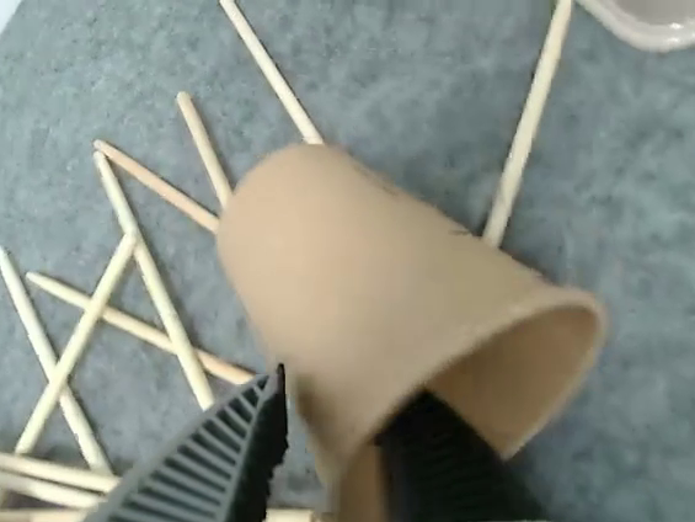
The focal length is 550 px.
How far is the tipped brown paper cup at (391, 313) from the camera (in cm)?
12.9
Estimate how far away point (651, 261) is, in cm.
15.8
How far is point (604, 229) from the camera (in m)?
0.165
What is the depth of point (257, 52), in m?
0.238
